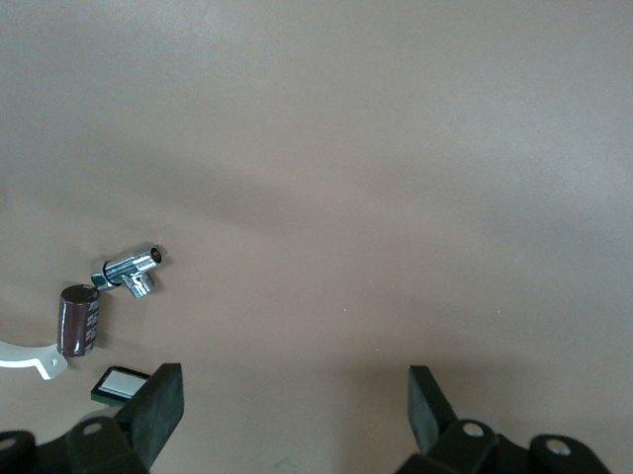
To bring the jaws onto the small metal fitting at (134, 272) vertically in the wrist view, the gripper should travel 2.2 cm up.
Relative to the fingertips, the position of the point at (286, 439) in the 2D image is lower.
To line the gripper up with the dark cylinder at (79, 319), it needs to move 20.3 cm to the left.
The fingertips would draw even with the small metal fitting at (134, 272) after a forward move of 16.1 cm.
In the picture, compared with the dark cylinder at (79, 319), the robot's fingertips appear lower.
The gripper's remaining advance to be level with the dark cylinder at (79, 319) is 17.2 cm.
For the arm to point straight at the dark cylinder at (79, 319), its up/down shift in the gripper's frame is 2.2 cm down.
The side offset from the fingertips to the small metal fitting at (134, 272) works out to 14.7 cm to the left.
